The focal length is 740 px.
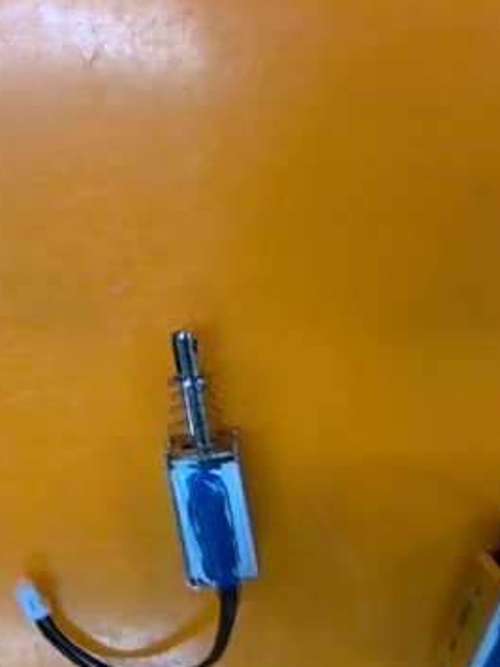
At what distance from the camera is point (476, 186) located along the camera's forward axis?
0.475 feet

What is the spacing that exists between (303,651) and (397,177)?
109mm

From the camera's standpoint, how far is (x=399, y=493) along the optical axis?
160mm

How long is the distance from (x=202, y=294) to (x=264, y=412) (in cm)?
2.8

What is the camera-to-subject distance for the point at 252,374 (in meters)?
0.153

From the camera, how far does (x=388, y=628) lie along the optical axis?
0.554 ft

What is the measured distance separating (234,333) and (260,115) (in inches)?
1.65

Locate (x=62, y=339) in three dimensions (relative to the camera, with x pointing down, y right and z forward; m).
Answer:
(0.001, -0.038, 0.151)

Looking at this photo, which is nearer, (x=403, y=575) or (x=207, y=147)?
(x=207, y=147)

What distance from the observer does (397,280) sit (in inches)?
5.87

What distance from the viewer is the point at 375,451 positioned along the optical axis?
0.158 m

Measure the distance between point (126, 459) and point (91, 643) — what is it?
4.9 cm

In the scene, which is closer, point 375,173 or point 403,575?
point 375,173

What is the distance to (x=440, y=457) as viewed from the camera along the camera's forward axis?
15.8 cm

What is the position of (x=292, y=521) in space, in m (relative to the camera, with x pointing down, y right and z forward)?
(0.042, 0.009, 0.162)

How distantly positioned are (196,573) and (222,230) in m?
0.070

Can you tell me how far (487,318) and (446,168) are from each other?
3.1 centimetres

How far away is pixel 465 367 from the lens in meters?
0.153

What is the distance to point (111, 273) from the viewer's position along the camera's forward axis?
148 mm

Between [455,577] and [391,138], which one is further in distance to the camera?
[455,577]

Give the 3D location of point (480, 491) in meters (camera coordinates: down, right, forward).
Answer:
(0.035, 0.050, 0.160)
